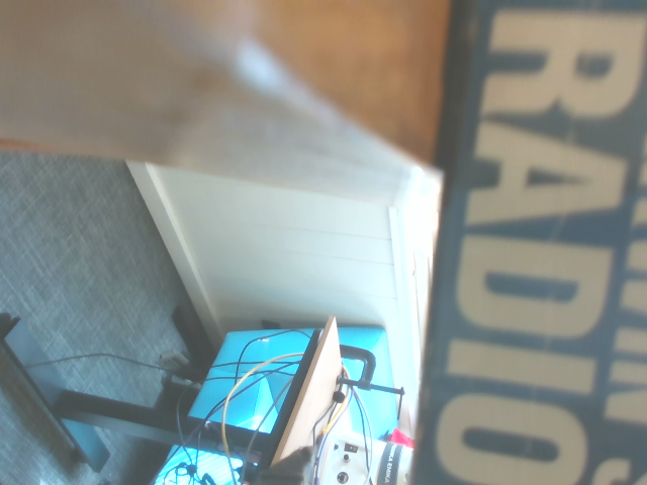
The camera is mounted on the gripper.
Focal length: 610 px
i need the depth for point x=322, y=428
Roughly 125cm.
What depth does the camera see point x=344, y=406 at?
I'd estimate 134cm.
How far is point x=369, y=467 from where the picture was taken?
It's roughly 131cm from the lens.
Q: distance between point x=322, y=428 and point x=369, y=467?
They're about 16cm apart.
